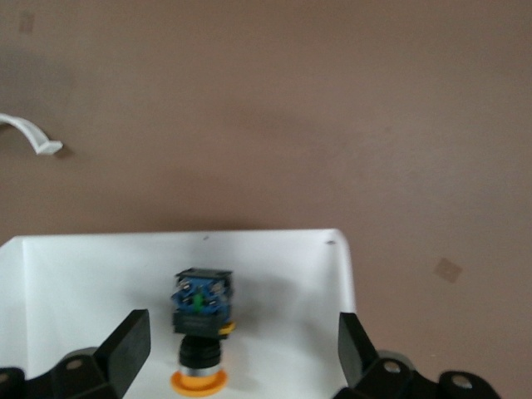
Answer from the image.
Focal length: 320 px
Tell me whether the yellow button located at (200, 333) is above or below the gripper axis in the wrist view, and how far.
Jog 0.039 m down.
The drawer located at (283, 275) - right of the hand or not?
yes
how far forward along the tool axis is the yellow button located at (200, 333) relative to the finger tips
Looks like 0.054 m.
